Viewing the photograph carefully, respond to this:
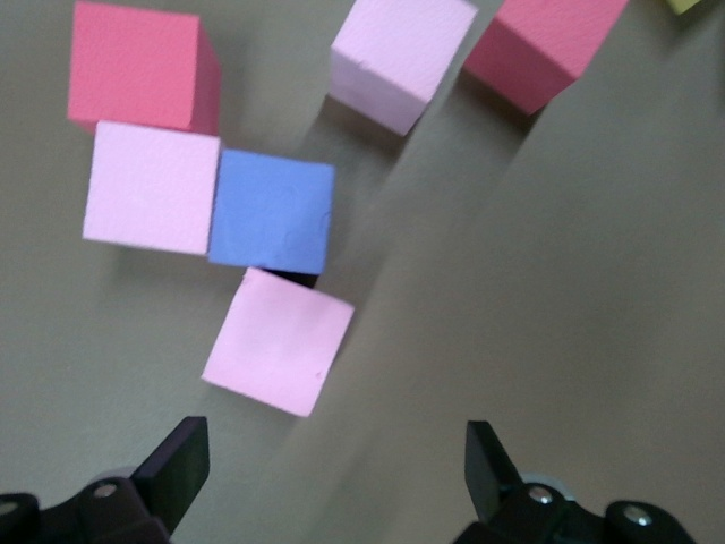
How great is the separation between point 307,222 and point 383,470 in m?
0.178

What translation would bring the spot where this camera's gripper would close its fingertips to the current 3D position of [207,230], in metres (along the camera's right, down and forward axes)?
(-0.071, -0.086, 0.062)

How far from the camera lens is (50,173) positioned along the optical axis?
0.273 meters

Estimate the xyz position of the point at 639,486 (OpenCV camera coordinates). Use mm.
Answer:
(200, 153, 318)

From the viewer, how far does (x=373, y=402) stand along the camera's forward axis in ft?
0.971

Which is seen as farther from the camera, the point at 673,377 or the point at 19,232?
the point at 673,377

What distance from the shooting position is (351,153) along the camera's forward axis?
29.3 cm

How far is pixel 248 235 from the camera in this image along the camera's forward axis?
23.0cm

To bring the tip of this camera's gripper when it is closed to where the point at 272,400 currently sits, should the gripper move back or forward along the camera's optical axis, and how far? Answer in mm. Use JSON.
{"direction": "forward", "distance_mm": 67}

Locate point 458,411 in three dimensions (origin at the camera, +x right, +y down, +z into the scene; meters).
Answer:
(0.064, 0.093, 0.302)

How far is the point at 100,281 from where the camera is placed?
27.6 centimetres

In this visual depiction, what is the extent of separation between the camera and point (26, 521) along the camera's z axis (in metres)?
0.096

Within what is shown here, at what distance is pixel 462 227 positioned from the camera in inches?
11.87

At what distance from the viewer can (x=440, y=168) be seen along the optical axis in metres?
0.299

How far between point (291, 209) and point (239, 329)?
6.9 centimetres

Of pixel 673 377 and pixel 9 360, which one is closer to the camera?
pixel 9 360

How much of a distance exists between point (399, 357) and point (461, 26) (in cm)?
20.2

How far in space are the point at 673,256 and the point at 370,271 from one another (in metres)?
0.224

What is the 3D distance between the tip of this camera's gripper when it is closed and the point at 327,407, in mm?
132

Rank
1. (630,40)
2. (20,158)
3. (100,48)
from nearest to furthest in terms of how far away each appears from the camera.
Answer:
(100,48), (20,158), (630,40)

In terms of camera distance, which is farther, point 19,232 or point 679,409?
point 679,409

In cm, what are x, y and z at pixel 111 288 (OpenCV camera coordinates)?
(-16.2, 0.7, 27.7)

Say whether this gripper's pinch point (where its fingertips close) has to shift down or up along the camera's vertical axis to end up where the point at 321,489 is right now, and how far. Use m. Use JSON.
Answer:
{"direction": "down", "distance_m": 0.080}

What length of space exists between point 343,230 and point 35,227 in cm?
19.3

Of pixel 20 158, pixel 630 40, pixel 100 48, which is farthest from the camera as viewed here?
pixel 630 40

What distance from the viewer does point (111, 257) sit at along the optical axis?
277 millimetres

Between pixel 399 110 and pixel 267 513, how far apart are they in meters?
0.271
